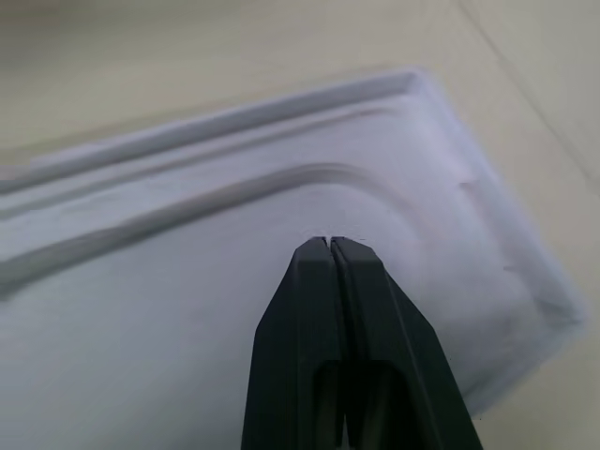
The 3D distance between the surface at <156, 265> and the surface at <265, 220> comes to 3.1 centimeters.
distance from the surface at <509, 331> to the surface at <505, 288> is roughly 1.3 centimeters
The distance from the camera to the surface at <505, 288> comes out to 10.6 centimeters.
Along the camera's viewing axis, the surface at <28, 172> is 9.4 centimeters out.
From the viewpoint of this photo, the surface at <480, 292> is 10.4 centimeters away.
